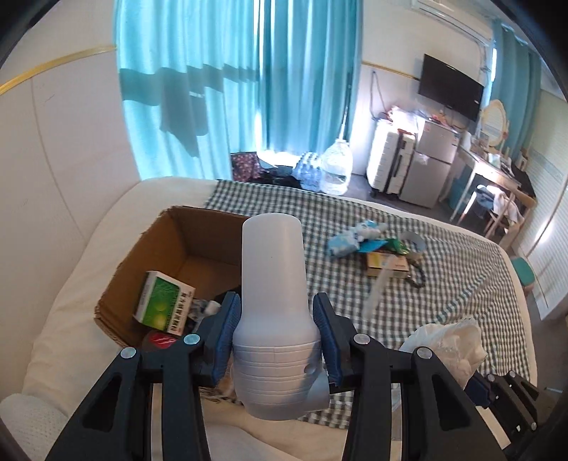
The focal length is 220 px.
Of the spot at (307, 106) and the spot at (326, 262), which is a longer way from the camera?
spot at (307, 106)
From the camera's point of view, how much farther is the spot at (227, 143) than the spot at (162, 250) (millimeters)?
998
How far does the spot at (416, 267) lie from the point of view of this shot (millimeters)?
471
Find the depth of the spot at (324, 322). Answer in millimeters.
93
Checking: how far is the spot at (153, 224) from my camera right now (millimeters)?
364
How far off is the spot at (153, 224) from the spot at (162, 250) (millimeters)?
59
How far apart, point to point, are the spot at (416, 267) and the spot at (227, 143) (millimeters)?
1381
